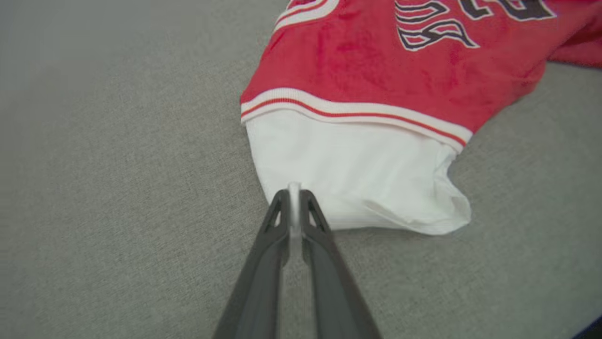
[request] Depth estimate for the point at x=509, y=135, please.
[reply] About 15.3 centimetres from the camera.
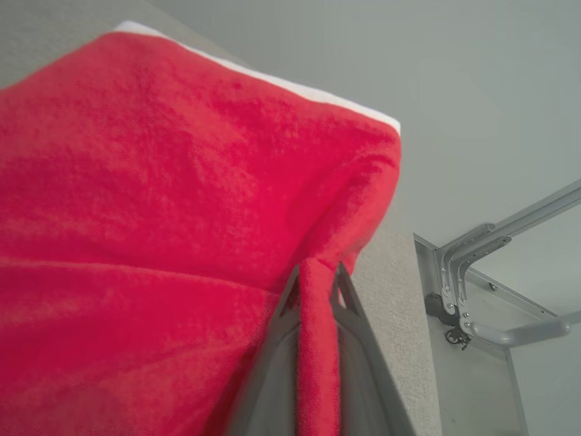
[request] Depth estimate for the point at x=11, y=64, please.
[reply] About 15.2 centimetres from the camera.
